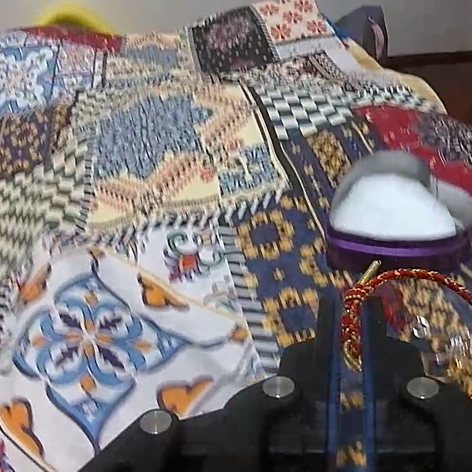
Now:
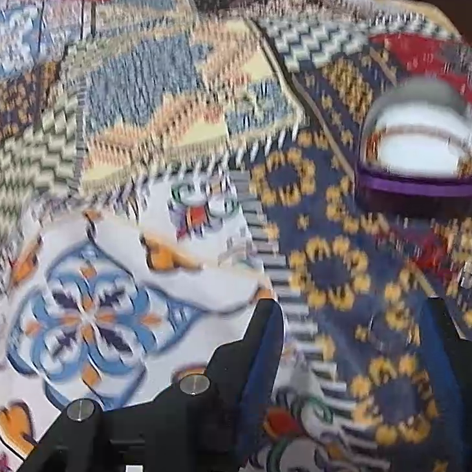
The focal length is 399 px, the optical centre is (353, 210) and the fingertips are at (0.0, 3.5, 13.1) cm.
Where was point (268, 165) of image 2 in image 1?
[252, 223]
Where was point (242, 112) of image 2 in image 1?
[234, 174]
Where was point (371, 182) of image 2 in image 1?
[340, 242]
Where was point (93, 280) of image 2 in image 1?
[95, 307]
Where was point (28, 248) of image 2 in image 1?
[37, 274]
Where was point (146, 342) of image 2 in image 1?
[137, 362]
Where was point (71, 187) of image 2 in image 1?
[78, 226]
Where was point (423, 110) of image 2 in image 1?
[392, 180]
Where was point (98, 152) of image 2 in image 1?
[104, 197]
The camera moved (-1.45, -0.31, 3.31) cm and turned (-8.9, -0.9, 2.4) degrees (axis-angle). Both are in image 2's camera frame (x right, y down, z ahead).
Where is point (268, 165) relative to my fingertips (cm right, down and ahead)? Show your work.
Same point in image 1: (252, 223)
Lens distortion: small
Corrected for the turn = (252, 223) rotated by (8.9, 0.9, -2.4) degrees = (257, 165)
Disparity in x = 257 - 268 = -11 px
Pixels from centre = 257 - 353 = -96 px
Depth = (focal length * move right - pixels from centre * move ahead) / disparity = (399 * (-1.45) - (-96) * 3.31) / (-11) = (-578.55 - (-317.76)) / (-11) = -260.79 / (-11) = 23.7 cm
Right of the camera: about -5.2 cm
Down from the camera: about -2.8 cm
From the fingertips = (right, down, depth) - fingertips = (-5.2, -2.8, 23.7) - (0.0, 3.5, 13.1) = (-5.2, -6.3, 10.6) cm
Between the fingers? no
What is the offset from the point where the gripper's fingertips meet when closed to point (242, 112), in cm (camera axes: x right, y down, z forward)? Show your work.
Same point in image 1: (234, 174)
Lens distortion: small
Corrected for the turn = (234, 174) rotated by (8.9, 0.9, -2.4) degrees = (235, 116)
Disparity in x = 235 - 242 = -7 px, too small to triangulate
Depth by eye: about 27.6 cm
Right of the camera: about -8.1 cm
Down from the camera: about -7.2 cm
From the fingertips = (right, down, depth) - fingertips = (-8.1, -7.2, 27.6) - (0.0, 3.5, 13.1) = (-8.1, -10.7, 14.5) cm
Between the fingers? no
